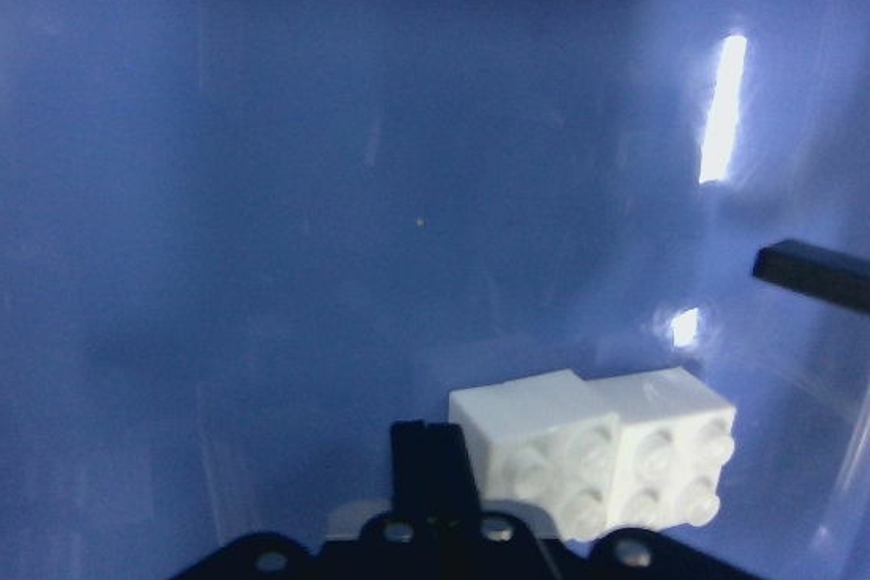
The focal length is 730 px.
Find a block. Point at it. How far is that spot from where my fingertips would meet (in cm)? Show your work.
Where the fingertips would meet: pixel (424, 469), depth ≈ 16.0 cm
Block: pixel (541, 433), depth ≈ 15.3 cm
Forward = object depth - fingertip depth = 15.3 - 16.0 = -0.7 cm
Right of the fingertips ≈ 2.4 cm
Down from the fingertips ≈ -1.0 cm
Straight-line distance = √(forward² + right² + down²) = √((-0.7)² + 2.4² + (-1.0)²) = 2.7 cm
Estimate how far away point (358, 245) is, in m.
0.148
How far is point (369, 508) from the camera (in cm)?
16.3
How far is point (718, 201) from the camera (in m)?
0.177
